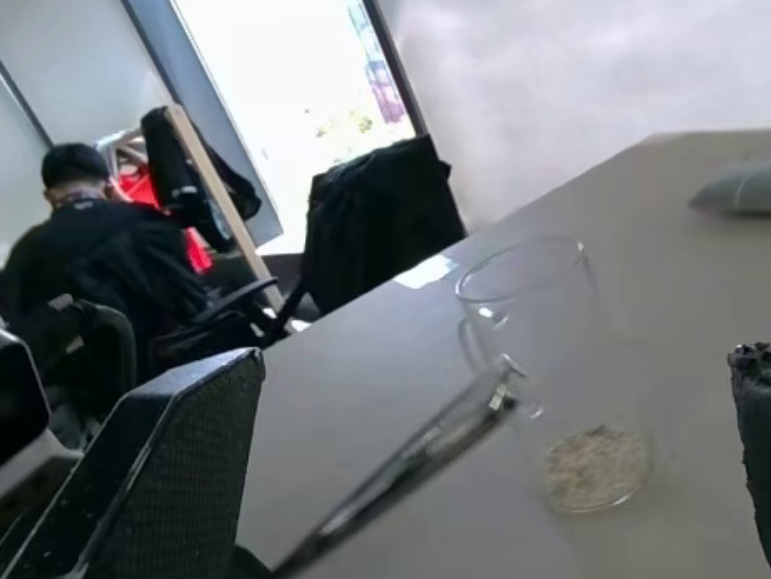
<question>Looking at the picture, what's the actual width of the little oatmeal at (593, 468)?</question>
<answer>3.9 centimetres</answer>
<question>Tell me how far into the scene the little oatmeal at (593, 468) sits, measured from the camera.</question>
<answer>34.7 centimetres</answer>
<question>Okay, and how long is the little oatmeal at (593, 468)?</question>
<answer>5.7 centimetres</answer>
